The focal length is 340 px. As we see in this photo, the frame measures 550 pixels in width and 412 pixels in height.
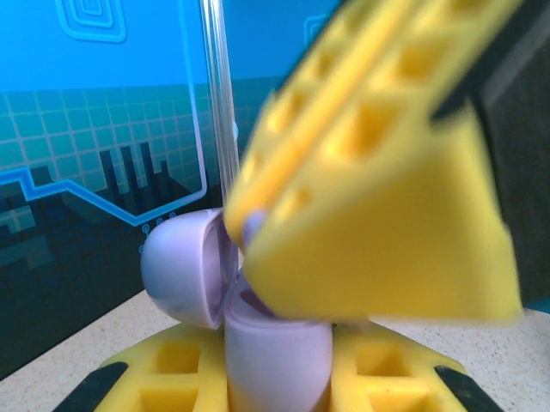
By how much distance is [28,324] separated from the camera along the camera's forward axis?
517 millimetres

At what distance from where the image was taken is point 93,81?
0.564 meters

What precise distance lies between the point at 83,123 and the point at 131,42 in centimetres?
18.3

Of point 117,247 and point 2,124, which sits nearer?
point 2,124

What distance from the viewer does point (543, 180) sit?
37mm

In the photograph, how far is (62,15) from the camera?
20.20 inches

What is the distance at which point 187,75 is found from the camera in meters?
0.735

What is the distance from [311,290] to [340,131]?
24mm

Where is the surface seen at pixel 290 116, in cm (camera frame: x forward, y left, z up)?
(7.2, -0.3, 1.9)

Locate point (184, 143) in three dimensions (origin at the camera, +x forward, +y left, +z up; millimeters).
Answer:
(751, 204, 139)

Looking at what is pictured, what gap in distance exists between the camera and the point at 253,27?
72.5 cm

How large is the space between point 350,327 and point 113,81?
2.144 ft

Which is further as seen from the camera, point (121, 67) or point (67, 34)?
point (121, 67)

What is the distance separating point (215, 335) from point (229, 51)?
2.650 feet

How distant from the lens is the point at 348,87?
2.40 inches

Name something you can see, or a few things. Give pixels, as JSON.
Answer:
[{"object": "earbud", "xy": [253, 225]}]

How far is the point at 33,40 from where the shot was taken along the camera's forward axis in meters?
0.484

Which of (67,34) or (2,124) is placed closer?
(2,124)
